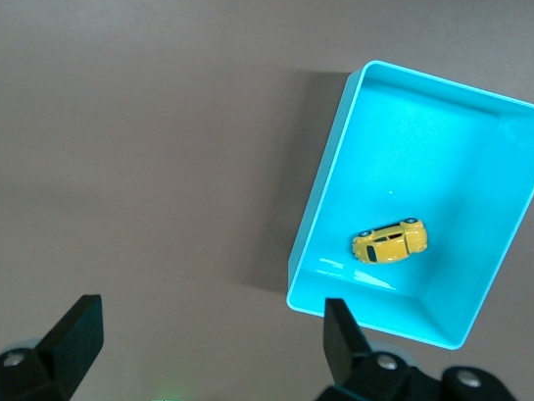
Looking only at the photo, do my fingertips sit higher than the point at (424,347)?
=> Yes.
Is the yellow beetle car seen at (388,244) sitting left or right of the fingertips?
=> Hmm, right.
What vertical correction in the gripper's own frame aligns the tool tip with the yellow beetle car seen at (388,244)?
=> The gripper should go 3.5 in down.
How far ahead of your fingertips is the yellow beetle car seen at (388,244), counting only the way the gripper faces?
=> I'd say 14.0 in.
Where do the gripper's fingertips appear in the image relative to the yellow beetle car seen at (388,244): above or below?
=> In the image, the gripper's fingertips are below the yellow beetle car seen at (388,244).
